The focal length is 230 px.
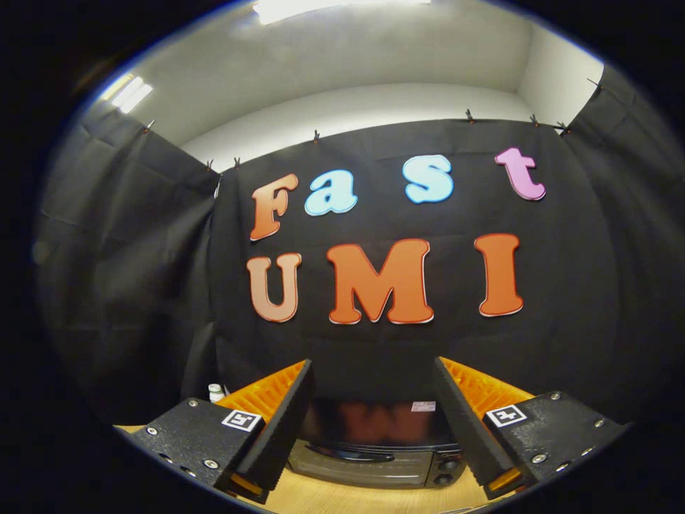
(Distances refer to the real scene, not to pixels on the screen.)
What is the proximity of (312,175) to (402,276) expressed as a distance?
63.4cm

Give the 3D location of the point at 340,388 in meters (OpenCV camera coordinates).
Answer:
(-0.020, 0.511, 0.679)

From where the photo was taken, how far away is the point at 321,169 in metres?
0.960

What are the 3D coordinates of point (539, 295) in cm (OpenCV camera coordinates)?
(61.9, 13.6, 53.7)

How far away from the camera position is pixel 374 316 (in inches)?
27.99

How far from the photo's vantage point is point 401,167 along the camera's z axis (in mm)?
829

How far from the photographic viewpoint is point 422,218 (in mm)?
741

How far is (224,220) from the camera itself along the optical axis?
106.6 cm

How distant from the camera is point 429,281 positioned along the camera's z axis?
680 millimetres

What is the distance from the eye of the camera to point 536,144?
2.149 ft

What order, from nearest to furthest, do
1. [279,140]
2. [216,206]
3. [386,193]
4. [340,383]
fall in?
[340,383] < [386,193] < [216,206] < [279,140]

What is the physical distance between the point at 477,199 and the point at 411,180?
25.3 cm

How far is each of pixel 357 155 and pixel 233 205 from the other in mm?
662

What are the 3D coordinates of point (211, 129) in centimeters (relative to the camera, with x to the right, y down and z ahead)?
(-184.4, -197.5, 233.2)

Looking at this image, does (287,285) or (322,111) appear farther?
(322,111)

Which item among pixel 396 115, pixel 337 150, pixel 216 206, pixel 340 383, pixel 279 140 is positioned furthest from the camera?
pixel 279 140

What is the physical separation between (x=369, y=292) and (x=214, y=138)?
310.1 cm

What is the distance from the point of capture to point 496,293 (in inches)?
23.42

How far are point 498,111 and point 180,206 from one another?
9.117 feet

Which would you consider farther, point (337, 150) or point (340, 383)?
point (337, 150)

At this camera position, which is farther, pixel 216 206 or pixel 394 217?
pixel 216 206

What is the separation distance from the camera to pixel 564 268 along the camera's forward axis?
52.1cm

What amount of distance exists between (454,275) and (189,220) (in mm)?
1199
